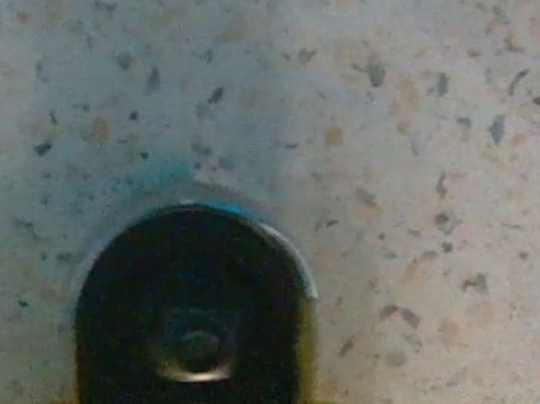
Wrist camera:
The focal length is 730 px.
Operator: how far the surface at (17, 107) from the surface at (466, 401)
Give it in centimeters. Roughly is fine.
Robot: It comes to 7 centimeters.
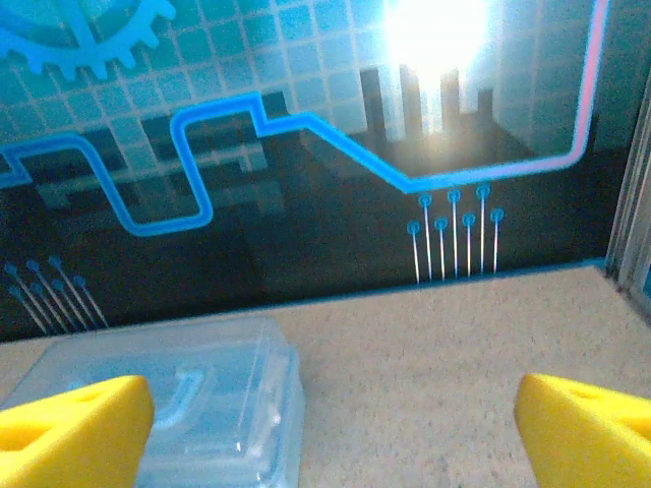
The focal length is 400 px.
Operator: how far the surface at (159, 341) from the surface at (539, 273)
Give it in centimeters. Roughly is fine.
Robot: It comes to 48 centimeters.
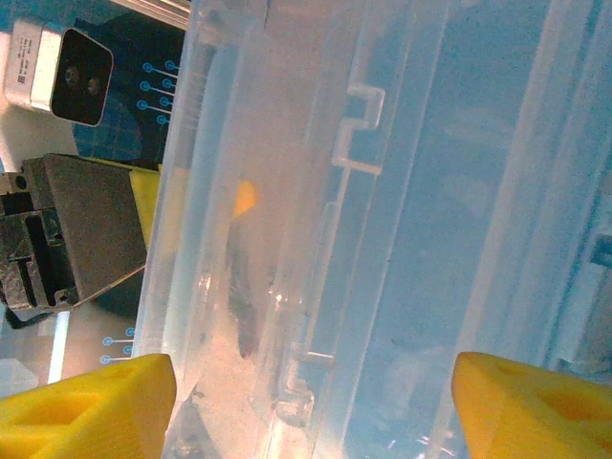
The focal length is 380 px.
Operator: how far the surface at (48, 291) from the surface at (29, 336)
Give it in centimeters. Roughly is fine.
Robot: It comes to 66 centimeters.
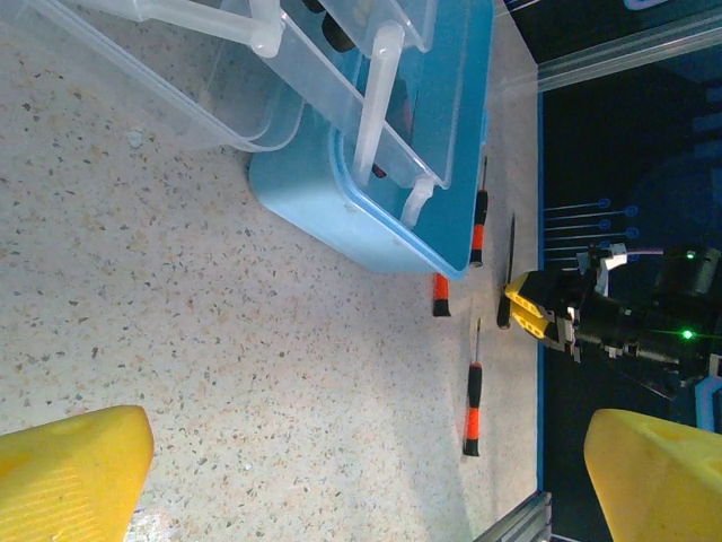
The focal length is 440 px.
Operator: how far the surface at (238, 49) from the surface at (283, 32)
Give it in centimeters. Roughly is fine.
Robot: It comes to 12 centimeters.
